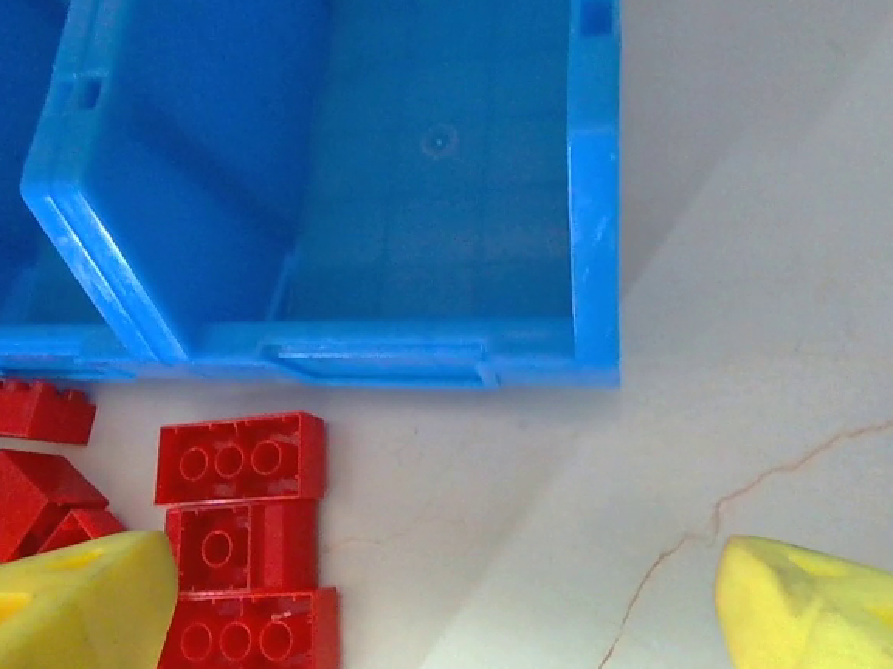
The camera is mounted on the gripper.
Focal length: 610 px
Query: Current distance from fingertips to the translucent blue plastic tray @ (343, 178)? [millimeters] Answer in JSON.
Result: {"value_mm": 217}
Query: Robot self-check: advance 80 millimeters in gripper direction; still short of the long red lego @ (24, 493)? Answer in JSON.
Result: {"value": true}
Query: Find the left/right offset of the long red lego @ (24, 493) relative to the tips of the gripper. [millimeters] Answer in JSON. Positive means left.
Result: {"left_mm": 170}
